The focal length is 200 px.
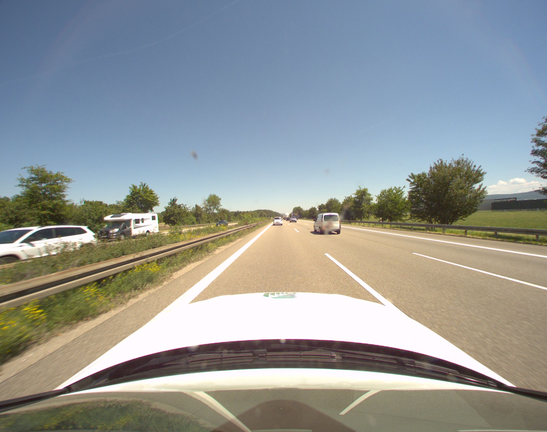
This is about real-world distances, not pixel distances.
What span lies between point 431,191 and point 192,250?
24554 millimetres

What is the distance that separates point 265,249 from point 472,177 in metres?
22.9

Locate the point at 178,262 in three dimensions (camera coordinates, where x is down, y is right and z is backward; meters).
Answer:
(1.45, -3.03, -6.30)

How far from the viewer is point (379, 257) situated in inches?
294

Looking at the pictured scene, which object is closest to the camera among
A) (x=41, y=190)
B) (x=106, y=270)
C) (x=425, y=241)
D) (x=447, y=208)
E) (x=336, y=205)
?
(x=106, y=270)

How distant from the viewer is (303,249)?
927cm

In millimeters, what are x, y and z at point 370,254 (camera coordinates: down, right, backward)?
(1538, 3632, -7959)

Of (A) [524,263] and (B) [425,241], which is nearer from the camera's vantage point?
(A) [524,263]

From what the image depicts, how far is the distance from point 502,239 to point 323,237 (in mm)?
10570

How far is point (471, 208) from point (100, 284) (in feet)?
87.0

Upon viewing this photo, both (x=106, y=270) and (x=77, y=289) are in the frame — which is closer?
(x=77, y=289)

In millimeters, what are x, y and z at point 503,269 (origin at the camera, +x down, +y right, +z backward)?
(1471, 6198, -5615)

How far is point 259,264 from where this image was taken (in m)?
6.63

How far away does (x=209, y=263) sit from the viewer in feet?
22.1

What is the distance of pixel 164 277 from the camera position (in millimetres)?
5166

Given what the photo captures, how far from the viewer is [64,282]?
3.22 m

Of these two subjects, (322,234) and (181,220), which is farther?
(181,220)

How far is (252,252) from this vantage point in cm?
890

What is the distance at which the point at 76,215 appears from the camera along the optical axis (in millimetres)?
25932

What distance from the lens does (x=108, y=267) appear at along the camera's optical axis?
405 cm

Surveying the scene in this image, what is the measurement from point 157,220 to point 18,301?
26.6 m

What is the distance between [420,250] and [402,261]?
304 cm

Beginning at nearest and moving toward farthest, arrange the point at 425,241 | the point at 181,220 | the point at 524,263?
the point at 524,263 < the point at 425,241 < the point at 181,220
